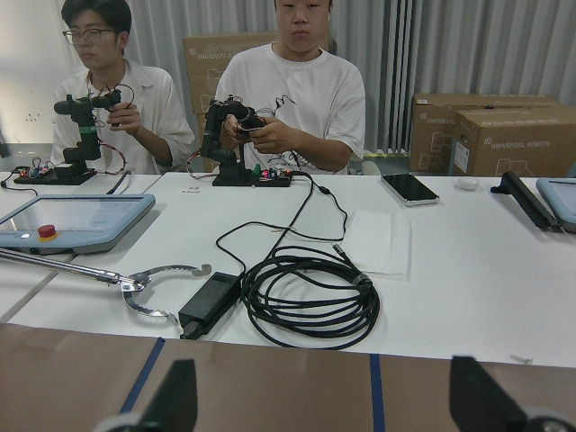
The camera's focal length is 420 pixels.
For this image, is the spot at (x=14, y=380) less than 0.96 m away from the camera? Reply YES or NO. YES.
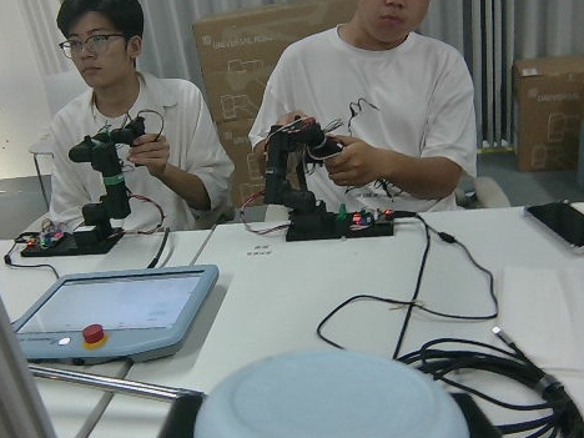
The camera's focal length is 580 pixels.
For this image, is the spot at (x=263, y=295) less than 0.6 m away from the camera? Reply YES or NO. NO.
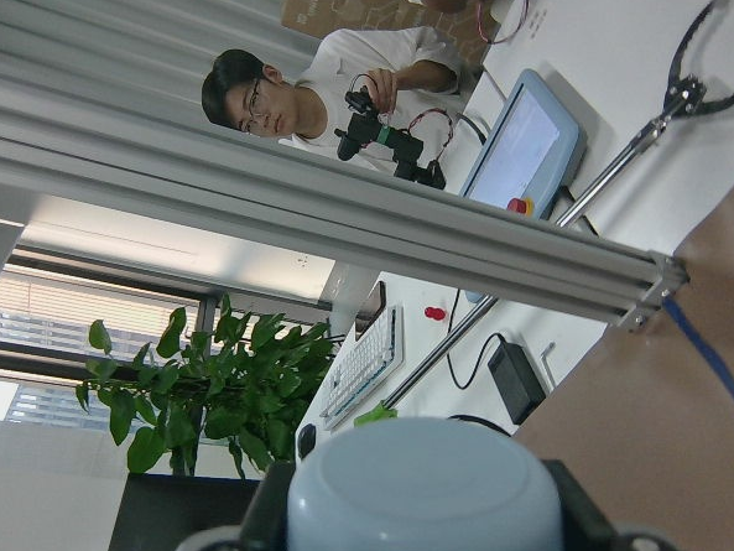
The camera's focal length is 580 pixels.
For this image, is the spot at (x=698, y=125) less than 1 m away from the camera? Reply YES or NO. YES.
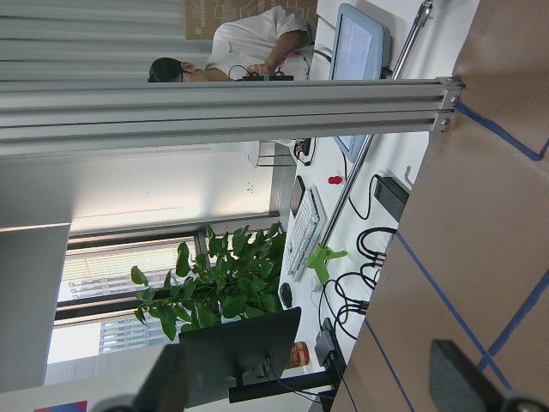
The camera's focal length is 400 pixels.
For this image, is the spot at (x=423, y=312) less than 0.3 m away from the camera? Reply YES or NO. NO.
